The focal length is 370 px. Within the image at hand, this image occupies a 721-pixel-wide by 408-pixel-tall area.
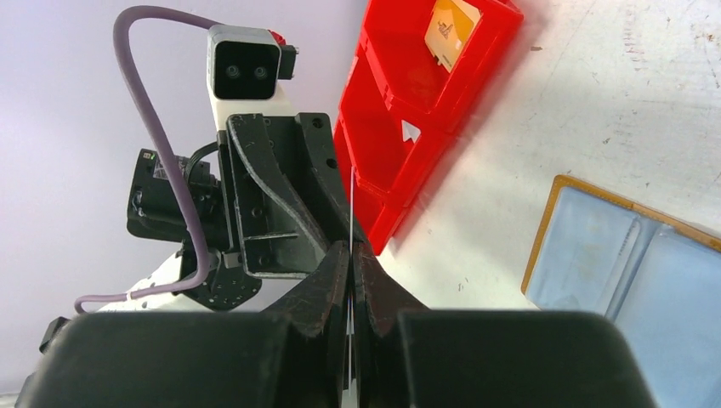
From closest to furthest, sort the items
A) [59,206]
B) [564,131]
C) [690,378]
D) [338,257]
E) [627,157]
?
[338,257] → [690,378] → [627,157] → [564,131] → [59,206]

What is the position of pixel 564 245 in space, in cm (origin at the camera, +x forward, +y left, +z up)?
(26.3, -14.9, -3.0)

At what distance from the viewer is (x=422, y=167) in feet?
1.329

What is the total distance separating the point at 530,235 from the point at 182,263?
0.312 metres

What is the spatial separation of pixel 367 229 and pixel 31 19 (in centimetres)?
57.0

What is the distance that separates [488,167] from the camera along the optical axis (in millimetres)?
350

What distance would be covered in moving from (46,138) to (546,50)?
706mm

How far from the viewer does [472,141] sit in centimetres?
37.3

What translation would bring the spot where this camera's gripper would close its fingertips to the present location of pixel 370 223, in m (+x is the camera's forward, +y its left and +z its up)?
(0.408, -0.022, -0.013)

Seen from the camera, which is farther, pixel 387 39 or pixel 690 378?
pixel 387 39

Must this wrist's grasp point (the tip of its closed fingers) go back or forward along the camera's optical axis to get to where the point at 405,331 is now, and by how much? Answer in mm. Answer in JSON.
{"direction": "back", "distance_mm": 117}

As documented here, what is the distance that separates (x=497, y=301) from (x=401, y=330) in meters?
0.340

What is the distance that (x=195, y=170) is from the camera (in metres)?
0.288

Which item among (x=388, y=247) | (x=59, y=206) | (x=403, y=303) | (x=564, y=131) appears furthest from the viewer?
(x=59, y=206)

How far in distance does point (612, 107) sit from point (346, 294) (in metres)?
0.233

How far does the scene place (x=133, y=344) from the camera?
31 mm

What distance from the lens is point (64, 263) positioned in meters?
0.656

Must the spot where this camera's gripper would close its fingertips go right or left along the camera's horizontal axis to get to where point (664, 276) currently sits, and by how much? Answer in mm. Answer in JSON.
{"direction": "right", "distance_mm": 169}

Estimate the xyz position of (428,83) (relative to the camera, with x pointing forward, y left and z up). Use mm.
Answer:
(393, -75, 127)

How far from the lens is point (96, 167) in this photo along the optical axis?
0.613m

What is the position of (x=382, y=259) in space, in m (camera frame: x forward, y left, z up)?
(0.602, -0.040, -0.092)

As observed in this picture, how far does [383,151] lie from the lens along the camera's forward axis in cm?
49.1

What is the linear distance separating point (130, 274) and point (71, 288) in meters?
0.101

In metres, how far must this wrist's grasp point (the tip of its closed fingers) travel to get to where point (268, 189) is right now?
0.074

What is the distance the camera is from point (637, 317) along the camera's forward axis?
21.1 cm

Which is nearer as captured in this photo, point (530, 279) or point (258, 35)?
point (258, 35)

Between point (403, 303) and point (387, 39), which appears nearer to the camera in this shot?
point (403, 303)
